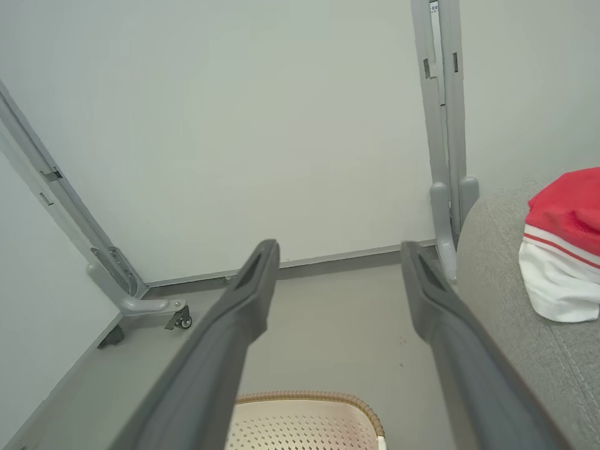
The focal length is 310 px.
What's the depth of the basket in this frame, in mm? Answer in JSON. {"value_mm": 450}
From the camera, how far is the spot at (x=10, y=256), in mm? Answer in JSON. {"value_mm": 705}
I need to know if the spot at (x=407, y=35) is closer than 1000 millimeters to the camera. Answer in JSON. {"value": true}
